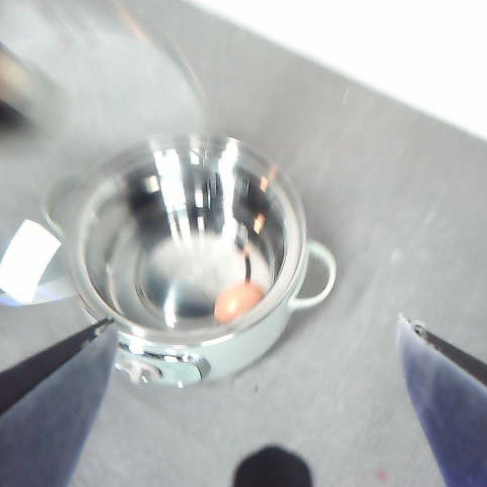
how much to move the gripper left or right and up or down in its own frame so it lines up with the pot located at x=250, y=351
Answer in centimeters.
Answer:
Left by 1.6 cm, down by 20.0 cm
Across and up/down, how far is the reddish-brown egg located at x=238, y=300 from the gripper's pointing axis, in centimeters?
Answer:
Left by 2.8 cm, down by 15.2 cm
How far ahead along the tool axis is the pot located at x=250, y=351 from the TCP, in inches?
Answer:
~11.0 in
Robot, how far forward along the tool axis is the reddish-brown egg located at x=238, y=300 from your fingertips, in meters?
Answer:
~0.297 m
